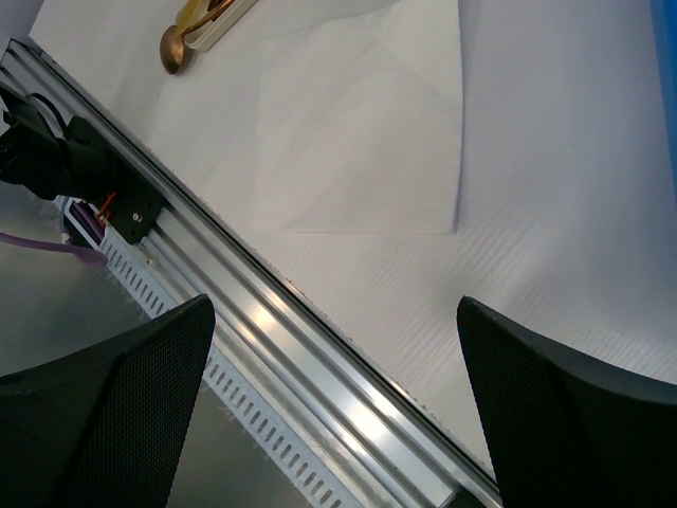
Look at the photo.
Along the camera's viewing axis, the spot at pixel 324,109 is 39 cm out.
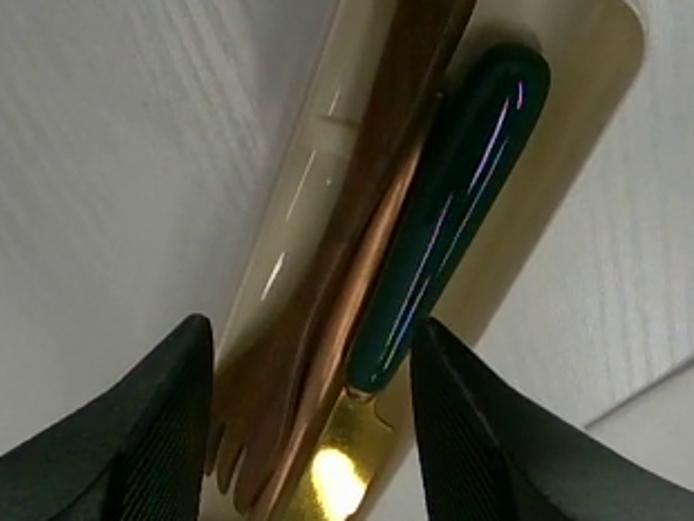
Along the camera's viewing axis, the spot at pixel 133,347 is 22 cm out.
